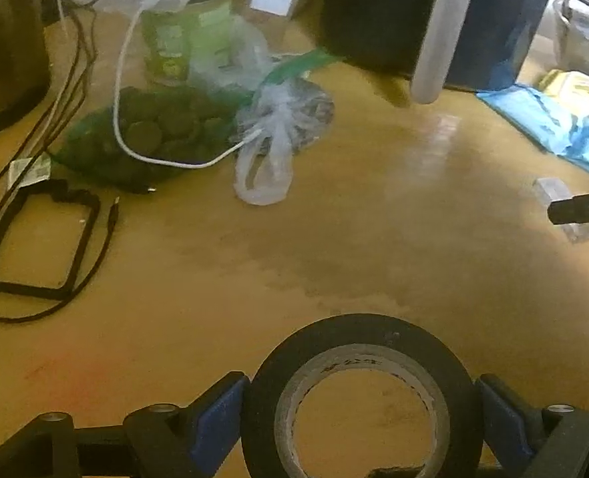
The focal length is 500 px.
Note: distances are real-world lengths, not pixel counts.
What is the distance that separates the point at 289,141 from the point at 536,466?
16.21 inches

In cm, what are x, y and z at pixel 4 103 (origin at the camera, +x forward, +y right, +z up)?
(45.6, -31.6, 14.7)

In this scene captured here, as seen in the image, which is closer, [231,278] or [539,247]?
[231,278]

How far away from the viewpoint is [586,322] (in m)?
0.38

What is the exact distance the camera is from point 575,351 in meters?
0.36

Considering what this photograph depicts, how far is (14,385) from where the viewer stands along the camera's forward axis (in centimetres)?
30.6

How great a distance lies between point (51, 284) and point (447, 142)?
403mm

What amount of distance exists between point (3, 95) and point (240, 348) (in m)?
0.38

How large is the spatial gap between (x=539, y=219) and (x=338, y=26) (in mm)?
313

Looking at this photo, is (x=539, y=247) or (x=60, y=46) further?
(x=60, y=46)

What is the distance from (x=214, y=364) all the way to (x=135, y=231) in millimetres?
134

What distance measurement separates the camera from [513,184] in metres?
0.47

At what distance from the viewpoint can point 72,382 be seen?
0.31 metres

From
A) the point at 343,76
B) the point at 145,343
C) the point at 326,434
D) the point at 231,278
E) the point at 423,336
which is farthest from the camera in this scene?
the point at 343,76

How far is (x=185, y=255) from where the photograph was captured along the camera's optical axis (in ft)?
1.26

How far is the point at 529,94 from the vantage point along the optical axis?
1.802 ft

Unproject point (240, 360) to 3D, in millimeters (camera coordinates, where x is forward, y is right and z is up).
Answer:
(336, -39, -83)

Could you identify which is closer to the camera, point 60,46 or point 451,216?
point 451,216

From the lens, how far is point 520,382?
0.34 metres

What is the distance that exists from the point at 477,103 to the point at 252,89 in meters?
0.27

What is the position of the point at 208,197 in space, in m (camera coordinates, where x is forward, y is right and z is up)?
(0.422, -0.074, 0.036)

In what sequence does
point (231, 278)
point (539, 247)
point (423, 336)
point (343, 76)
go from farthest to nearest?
point (343, 76)
point (539, 247)
point (231, 278)
point (423, 336)

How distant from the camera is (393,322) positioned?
0.482 feet
